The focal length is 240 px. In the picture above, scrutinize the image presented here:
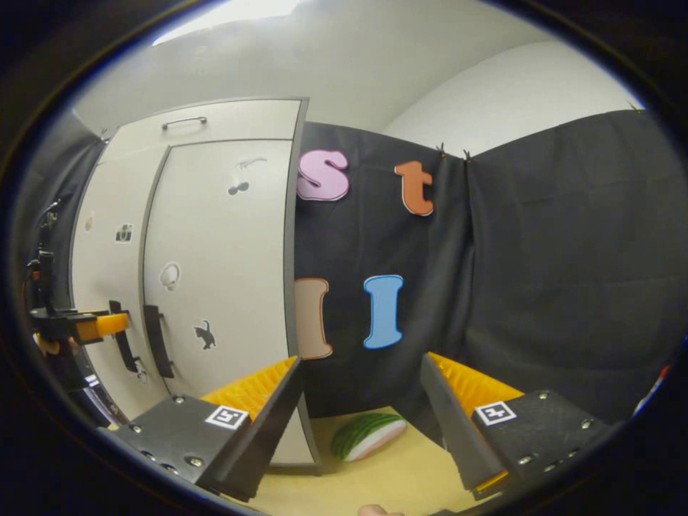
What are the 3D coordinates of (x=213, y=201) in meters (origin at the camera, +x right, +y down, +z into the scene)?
(-0.218, -0.108, 0.328)

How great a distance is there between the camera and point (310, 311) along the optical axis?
75.6 cm

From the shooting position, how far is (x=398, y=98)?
140.3 cm

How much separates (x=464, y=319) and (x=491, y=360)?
0.24 m

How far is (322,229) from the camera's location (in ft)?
2.54

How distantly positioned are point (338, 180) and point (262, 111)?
17.47 inches

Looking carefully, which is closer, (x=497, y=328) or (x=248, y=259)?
(x=248, y=259)

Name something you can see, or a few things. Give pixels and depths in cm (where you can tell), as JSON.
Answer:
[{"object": "watermelon slice", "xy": [366, 435], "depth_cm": 54.8}, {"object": "table", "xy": [395, 480]}, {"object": "cabinet", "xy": [223, 122], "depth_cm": 34.3}]

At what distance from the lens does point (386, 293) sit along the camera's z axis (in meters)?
0.82

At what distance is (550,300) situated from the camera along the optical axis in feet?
1.77

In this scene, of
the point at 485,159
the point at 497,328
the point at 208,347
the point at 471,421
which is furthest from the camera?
the point at 485,159

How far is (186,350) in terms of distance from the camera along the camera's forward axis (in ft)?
0.95

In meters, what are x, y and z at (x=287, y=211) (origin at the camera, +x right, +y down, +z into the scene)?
(-0.094, -0.085, 0.360)

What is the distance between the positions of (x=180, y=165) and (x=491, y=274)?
3.494 ft

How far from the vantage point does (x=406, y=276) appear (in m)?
0.84

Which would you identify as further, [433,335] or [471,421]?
[433,335]

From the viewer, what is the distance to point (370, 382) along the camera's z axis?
80.7 centimetres

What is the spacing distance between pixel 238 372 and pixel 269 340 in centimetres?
9.2
